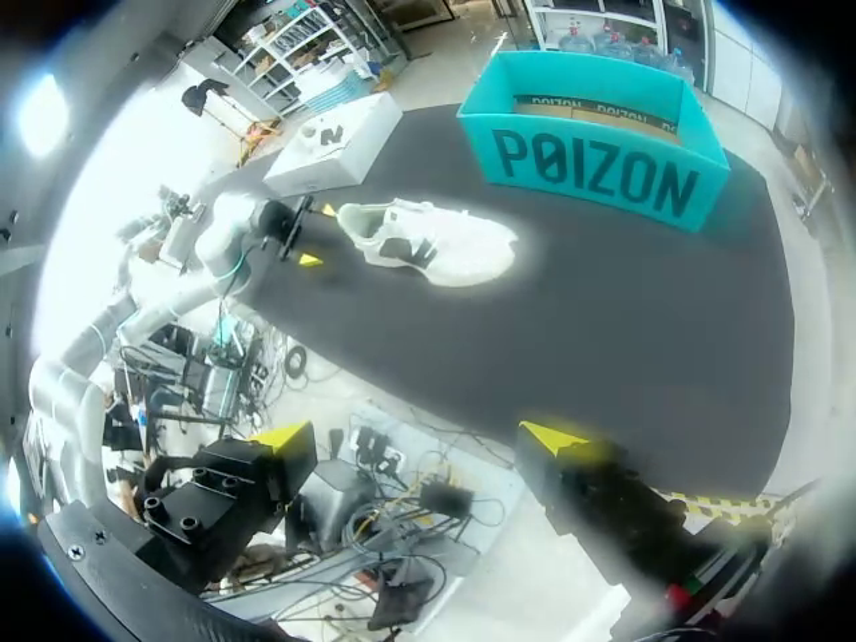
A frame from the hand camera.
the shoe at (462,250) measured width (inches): 4
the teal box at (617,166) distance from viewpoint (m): 0.27
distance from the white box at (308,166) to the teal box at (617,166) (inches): 26
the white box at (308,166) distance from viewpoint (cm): 59
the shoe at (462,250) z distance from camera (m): 0.37
